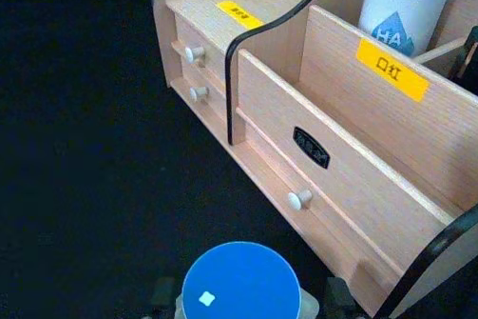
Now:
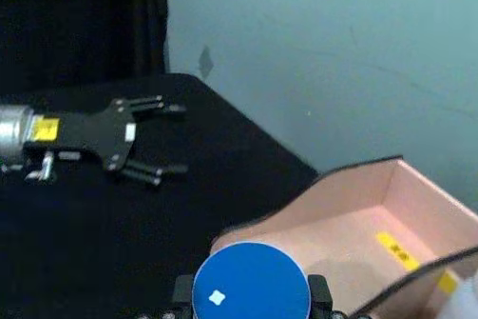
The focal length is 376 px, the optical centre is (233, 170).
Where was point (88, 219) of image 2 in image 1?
[30, 41]
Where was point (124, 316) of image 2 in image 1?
[84, 104]
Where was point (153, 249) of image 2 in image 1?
[103, 55]
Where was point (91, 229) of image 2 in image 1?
[34, 47]
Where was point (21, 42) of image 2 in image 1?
out of view
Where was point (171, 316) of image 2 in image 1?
on the gripper
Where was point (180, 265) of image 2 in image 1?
[132, 62]
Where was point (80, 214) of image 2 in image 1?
[19, 39]
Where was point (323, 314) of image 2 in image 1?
on the gripper
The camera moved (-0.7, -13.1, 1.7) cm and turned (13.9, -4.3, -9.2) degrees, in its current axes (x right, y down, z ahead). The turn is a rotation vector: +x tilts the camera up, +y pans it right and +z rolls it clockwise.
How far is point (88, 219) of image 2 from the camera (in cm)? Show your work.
Match in image 1: (30, 41)
Lens distortion: small
Without the rotation = (30, 41) rotated by (-13.9, 4.3, 9.2) degrees = (89, 114)
Shift in y = 114 - 219 = -105 px
Pixels from centre = 114 - 170 = -56 px
Depth = (focal length * move down - pixels from centre * move ahead) / shift = (376 * (-13.1) - (-56) * 1.7) / (-105) = (-4925.6 - (-95.2)) / (-105) = -4830.4 / (-105) = 46.0 cm
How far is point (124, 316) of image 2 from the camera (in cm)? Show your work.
Match in image 1: (84, 104)
Lens distortion: small
Without the rotation = (84, 104) rotated by (-13.9, 4.3, 9.2) degrees = (123, 176)
Shift in y = 176 - 316 = -140 px
Pixels from centre = 176 - 170 = 6 px
Depth = (focal length * move down - pixels from centre * move ahead) / shift = (376 * (-13.1) - 6 * 1.7) / (-140) = (-4925.6 - 10.2) / (-140) = -4935.8 / (-140) = 35.3 cm
